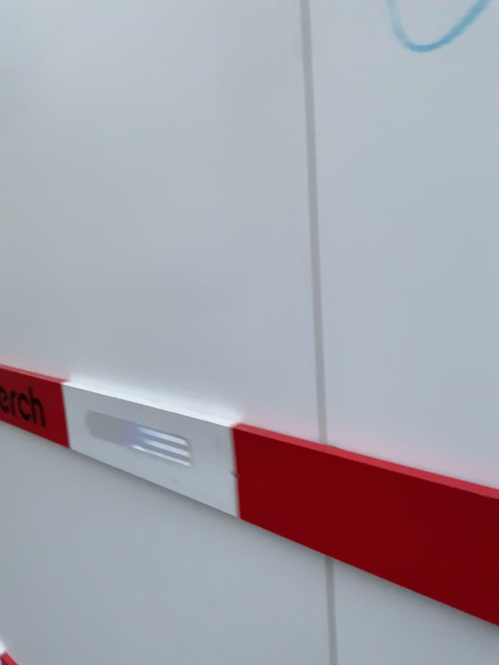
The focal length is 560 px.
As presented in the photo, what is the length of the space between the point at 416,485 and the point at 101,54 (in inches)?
32.7

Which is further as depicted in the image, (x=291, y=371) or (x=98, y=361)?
(x=98, y=361)

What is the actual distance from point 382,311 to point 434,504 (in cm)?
22

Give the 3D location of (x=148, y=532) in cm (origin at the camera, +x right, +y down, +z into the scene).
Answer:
(-19, 40, 107)

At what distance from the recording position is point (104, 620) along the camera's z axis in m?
1.27

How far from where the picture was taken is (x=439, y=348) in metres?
0.60

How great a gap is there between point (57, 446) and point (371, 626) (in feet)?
2.69

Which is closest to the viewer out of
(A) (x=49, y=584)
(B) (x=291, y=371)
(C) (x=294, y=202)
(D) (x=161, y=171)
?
(C) (x=294, y=202)

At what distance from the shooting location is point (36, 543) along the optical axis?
1.49 meters

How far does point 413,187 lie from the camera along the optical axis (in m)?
0.59

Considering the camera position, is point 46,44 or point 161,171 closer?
point 161,171

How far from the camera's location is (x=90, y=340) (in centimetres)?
110

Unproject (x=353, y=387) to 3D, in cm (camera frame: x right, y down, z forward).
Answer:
(13, 8, 69)

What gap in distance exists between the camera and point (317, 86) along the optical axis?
0.65 metres

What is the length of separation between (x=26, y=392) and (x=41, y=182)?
0.50 metres

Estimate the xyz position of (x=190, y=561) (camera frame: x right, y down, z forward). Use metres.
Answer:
(-0.10, 0.42, 0.99)

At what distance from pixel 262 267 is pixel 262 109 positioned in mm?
204

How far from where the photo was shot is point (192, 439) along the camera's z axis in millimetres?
881

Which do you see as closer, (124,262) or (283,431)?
(283,431)

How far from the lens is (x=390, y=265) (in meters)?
0.62

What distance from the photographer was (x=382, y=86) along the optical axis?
596 millimetres

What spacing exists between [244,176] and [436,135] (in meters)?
0.27

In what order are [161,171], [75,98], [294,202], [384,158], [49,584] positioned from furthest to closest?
1. [49,584]
2. [75,98]
3. [161,171]
4. [294,202]
5. [384,158]
